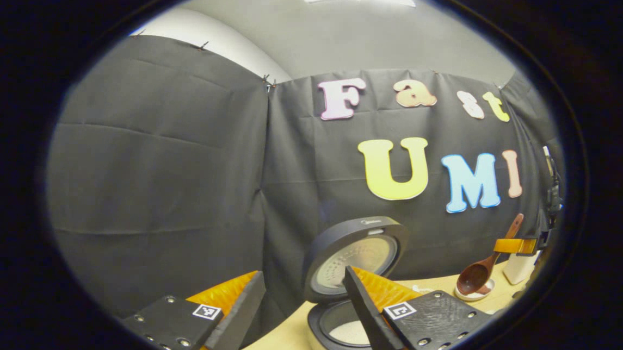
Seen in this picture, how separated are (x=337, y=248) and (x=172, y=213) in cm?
61.0

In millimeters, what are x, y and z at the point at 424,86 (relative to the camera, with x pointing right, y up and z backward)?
(722, 655, -792)

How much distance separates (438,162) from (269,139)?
0.972 m

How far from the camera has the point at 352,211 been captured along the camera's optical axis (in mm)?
772

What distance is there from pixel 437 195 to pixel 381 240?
1.877ft

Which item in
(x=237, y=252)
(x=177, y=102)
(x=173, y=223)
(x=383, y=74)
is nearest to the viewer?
(x=173, y=223)

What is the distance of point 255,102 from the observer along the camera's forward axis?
105.4 cm

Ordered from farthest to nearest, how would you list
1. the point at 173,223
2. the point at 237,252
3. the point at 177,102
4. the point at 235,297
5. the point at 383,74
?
the point at 383,74
the point at 237,252
the point at 177,102
the point at 173,223
the point at 235,297

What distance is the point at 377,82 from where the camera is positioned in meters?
0.917

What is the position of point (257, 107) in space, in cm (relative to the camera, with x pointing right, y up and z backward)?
(-36.0, 52.5, -106.3)

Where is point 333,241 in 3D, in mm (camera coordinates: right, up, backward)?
(37, -119, -257)

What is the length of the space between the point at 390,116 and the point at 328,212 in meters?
0.666

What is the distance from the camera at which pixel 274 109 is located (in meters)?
1.106

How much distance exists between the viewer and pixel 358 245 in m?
0.302

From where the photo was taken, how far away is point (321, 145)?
0.912m

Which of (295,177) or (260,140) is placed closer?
(295,177)

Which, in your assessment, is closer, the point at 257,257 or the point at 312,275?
the point at 312,275

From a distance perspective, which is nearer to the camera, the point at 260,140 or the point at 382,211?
the point at 382,211

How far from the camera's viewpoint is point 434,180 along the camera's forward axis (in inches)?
26.67

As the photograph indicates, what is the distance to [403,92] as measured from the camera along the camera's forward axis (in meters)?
0.832

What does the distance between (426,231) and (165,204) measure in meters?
1.101

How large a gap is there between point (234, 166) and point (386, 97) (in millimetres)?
961

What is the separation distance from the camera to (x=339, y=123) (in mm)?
915
